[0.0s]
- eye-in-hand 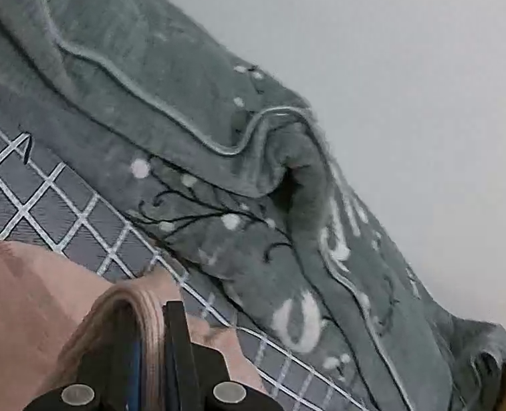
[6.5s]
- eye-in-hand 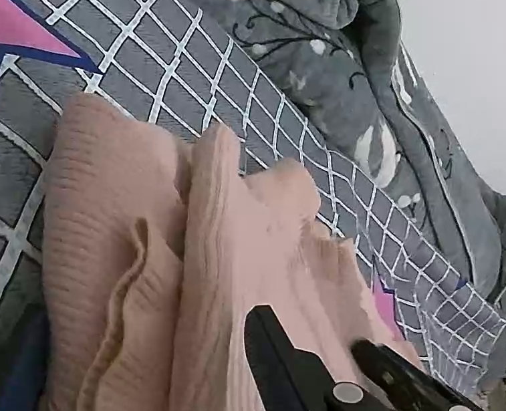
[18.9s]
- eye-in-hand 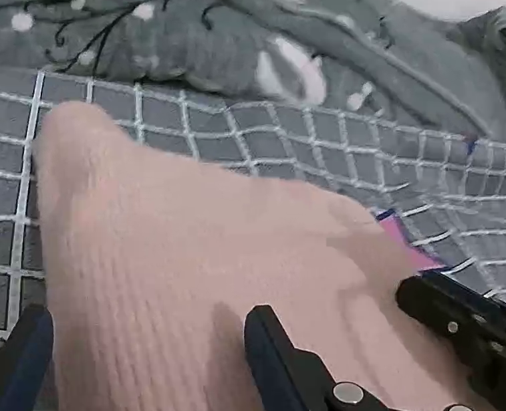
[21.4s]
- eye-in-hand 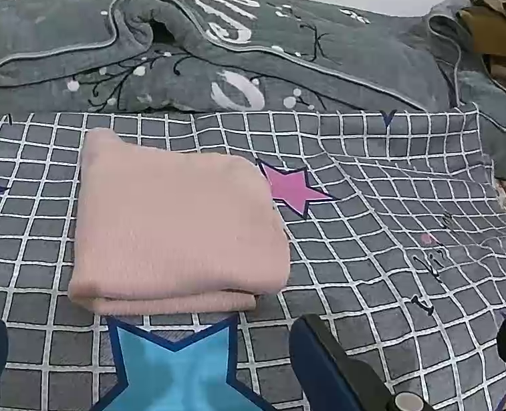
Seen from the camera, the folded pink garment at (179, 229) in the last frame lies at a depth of 35.9 centimetres.
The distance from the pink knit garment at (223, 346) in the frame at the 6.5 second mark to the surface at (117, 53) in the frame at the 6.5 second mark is 19.9 centimetres.
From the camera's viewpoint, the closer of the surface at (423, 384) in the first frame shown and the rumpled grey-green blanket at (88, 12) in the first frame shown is the rumpled grey-green blanket at (88, 12) in the first frame shown.
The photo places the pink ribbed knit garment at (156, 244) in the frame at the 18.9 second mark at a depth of 15.3 centimetres.
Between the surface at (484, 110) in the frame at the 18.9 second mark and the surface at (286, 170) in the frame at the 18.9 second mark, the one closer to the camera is the surface at (286, 170) in the frame at the 18.9 second mark.
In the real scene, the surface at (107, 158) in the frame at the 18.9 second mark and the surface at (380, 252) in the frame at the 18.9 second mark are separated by 15.4 centimetres, point to point.
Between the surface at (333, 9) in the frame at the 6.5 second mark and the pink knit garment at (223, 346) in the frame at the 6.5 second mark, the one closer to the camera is the pink knit garment at (223, 346) in the frame at the 6.5 second mark.
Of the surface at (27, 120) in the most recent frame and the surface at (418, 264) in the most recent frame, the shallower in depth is the surface at (418, 264) in the most recent frame.
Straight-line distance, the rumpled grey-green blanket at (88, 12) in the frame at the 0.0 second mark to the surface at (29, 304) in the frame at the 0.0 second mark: 29.7 centimetres.
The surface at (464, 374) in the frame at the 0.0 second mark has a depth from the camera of 68.4 centimetres.
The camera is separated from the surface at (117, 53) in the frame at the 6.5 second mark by 23.6 centimetres.
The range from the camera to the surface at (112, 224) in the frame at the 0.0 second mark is 35.1 centimetres.
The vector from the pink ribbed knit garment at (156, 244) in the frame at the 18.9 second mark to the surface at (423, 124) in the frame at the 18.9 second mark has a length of 43.1 centimetres.
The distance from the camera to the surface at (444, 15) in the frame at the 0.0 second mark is 72.8 centimetres.
